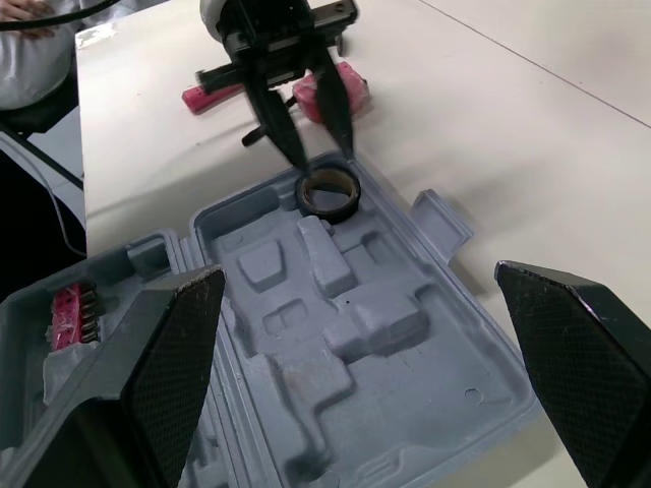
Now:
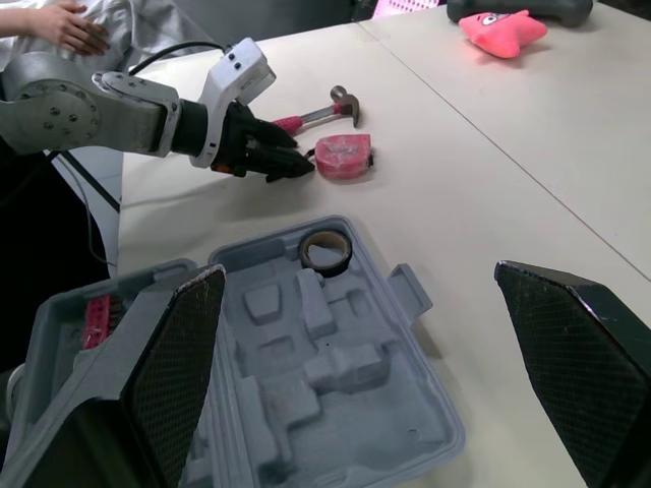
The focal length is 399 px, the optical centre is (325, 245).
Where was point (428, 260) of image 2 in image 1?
[453, 187]
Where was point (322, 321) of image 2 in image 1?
[338, 275]
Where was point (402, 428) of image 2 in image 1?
[458, 389]
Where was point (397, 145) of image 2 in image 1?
[392, 67]
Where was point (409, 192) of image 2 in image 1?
[415, 115]
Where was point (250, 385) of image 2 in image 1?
[260, 365]
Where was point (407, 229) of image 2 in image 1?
[421, 155]
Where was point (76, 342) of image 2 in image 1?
[46, 343]
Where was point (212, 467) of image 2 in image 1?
[226, 471]
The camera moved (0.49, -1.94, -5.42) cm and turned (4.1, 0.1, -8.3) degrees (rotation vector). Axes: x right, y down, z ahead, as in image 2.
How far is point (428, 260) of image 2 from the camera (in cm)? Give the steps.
Match in image 1: (453, 187)
Lens distortion: small
Without the rotation = (453, 187) rotated by (-4.1, -0.1, 8.3) degrees = (456, 235)
Parallax in x = 456 - 428 = 28 px
Pixels from centre = 456 - 325 = 131 px
Depth = (focal length × move right - pixels from centre × move ahead) / parallax = (399 × 0.49 - 131 × (-5.42)) / 28 = (195.51 - (-710.02)) / 28 = 905.53 / 28 = 32.3 cm
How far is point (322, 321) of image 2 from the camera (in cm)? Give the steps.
Match in image 1: (338, 275)
Lens distortion: small
Without the rotation = (338, 275) rotated by (-4.1, -0.1, 8.3) degrees = (331, 305)
Parallax in y = 305 - 321 = -16 px
Pixels from centre = 305 - 245 = 60 px
Depth = (focal length × move down - pixels from centre × move ahead) / parallax = (399 × (-1.94) - 60 × (-5.42)) / (-16) = (-774.06 - (-325.2)) / (-16) = -448.86 / (-16) = 28.1 cm
